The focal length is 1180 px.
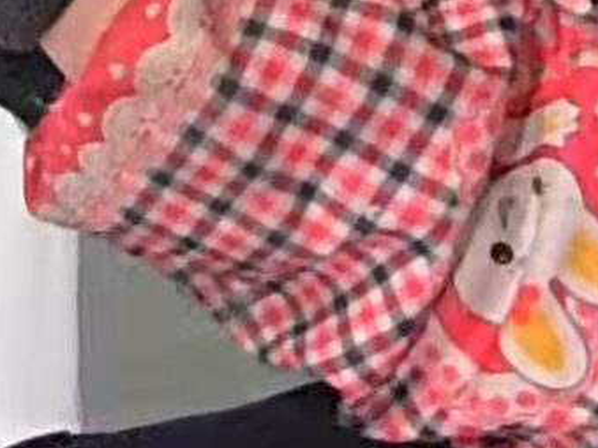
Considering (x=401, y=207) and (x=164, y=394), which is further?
(x=164, y=394)

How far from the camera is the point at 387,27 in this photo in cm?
24.1

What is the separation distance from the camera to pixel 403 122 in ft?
0.797

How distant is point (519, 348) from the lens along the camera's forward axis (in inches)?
9.97

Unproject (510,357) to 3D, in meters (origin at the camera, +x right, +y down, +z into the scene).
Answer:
(0.044, 0.028, 0.255)

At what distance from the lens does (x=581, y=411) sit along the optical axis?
0.826 ft

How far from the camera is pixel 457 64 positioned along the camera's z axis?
0.801 feet

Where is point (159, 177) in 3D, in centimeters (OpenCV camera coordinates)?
(-2.9, -1.0, 24.8)

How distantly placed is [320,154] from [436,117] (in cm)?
2.4

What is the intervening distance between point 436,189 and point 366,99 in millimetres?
24

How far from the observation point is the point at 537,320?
25.4cm

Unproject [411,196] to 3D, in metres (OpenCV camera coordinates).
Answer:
(0.023, -0.006, 0.247)

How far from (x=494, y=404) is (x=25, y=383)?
0.473 metres

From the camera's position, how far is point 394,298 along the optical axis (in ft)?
0.850

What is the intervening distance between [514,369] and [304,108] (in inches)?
2.82

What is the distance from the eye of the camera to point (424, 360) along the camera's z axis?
275mm

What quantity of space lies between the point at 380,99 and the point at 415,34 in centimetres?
1.5

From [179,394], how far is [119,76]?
14.54 inches

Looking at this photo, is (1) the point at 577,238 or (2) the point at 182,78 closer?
(2) the point at 182,78

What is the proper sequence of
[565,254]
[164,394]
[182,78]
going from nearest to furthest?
[182,78] → [565,254] → [164,394]

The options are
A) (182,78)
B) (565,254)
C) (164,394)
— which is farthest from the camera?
(164,394)

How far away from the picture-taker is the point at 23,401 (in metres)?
0.676
